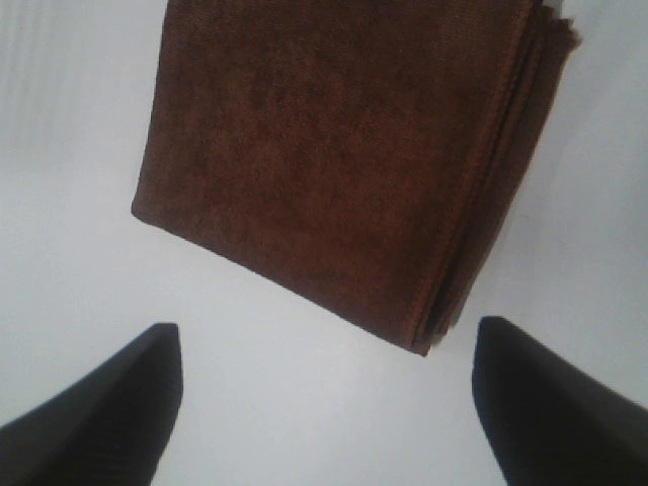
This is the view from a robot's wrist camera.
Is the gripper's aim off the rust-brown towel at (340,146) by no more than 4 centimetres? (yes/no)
yes
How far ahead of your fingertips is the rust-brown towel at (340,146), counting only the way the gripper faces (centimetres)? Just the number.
12.0
